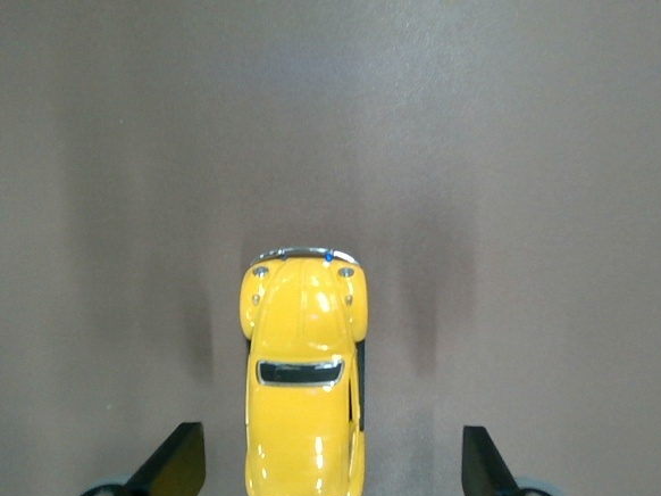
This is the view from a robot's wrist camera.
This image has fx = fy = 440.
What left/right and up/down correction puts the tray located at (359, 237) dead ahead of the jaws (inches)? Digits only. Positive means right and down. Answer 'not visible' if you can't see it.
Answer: not visible
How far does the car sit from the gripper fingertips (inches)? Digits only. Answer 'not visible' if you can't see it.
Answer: 1.1
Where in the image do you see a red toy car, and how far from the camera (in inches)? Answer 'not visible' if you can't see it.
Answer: not visible
